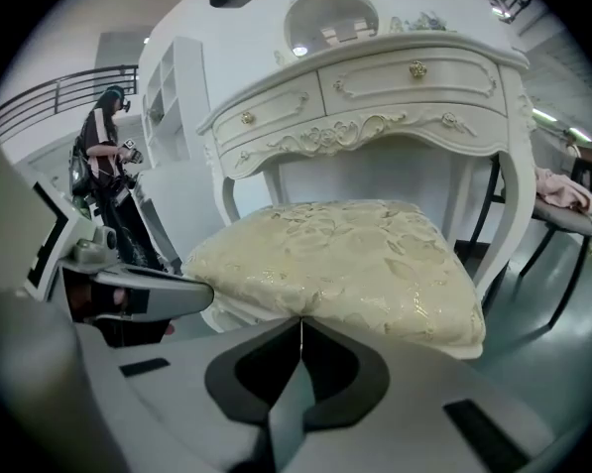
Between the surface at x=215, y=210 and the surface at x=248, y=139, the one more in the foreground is the surface at x=248, y=139.
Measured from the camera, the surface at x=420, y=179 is 524 millimeters away.
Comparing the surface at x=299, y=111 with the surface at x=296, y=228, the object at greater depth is the surface at x=299, y=111.
